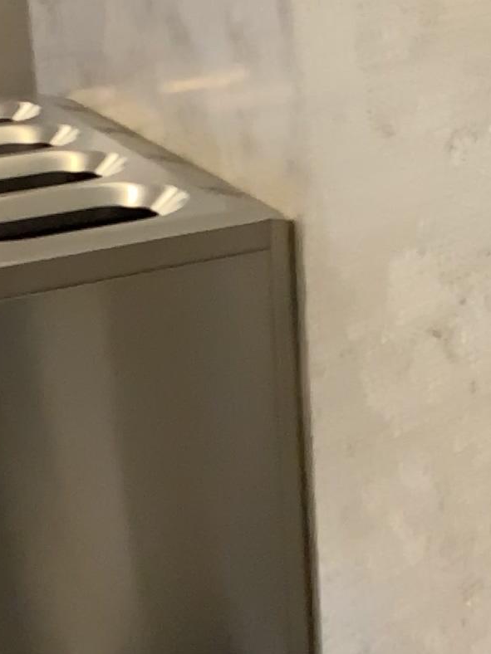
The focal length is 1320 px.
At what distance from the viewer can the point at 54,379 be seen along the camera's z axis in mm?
1818

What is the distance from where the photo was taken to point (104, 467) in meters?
1.89

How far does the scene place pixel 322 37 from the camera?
128cm

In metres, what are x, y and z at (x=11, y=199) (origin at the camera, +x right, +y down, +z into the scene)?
(-0.36, -0.20, 2.03)

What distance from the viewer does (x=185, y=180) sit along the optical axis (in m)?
2.27

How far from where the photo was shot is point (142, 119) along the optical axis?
2398 millimetres

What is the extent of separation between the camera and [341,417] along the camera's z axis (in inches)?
56.4

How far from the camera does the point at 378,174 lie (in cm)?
125

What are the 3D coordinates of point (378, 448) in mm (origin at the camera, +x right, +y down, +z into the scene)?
(137, 124, 1366)

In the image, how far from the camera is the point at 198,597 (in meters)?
2.02

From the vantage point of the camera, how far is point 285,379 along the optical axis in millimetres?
1982
